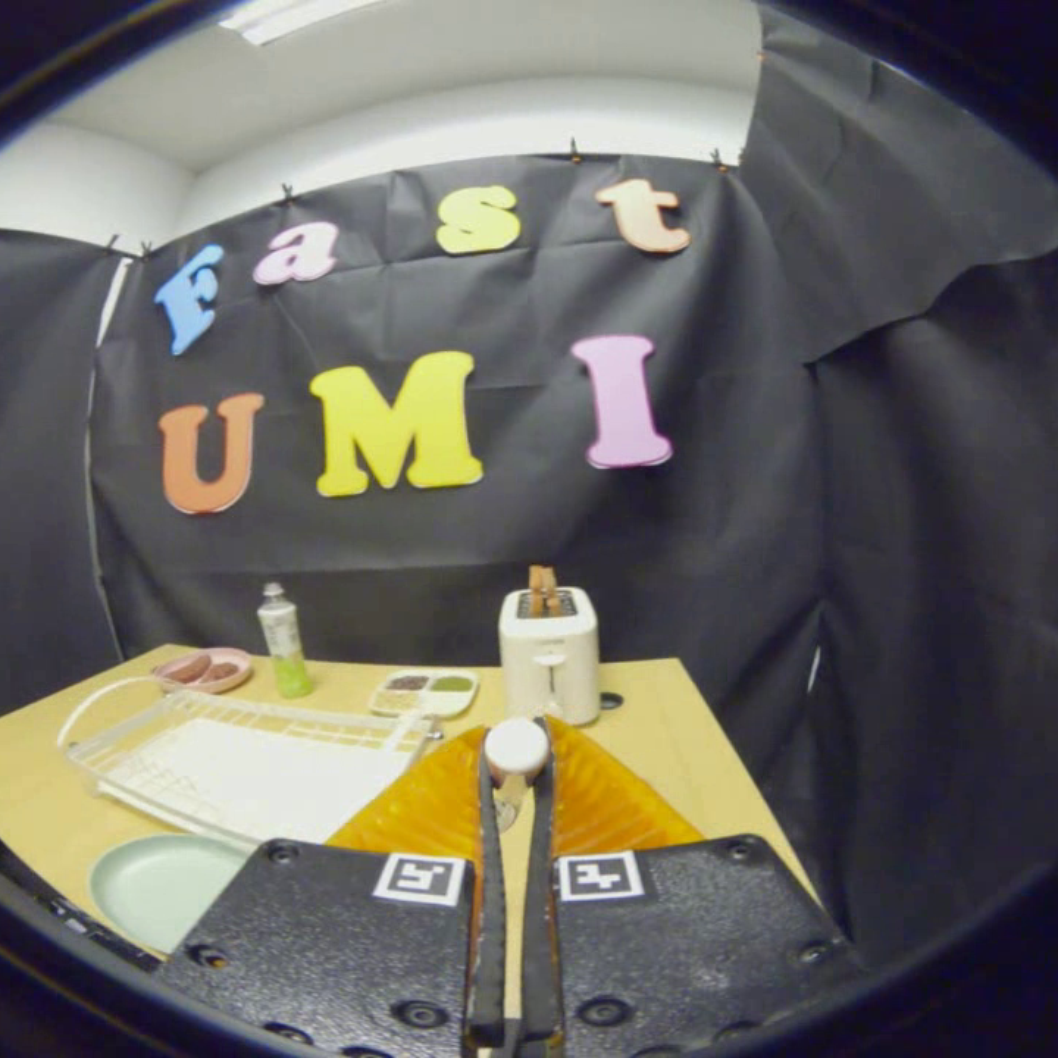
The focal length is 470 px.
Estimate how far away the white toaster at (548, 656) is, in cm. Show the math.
Real span ~ 12.0 cm
Edges: (501, 659), (597, 654)
Span in the image = sqrt((597 - 501)**2 + (659 - 654)**2) = 96 px
Distance = focal length * real span / span in the image = 470 * 12.0 / 96 = 58.8 cm
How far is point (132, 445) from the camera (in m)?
0.878
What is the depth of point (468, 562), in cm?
92.1
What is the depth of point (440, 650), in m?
0.933
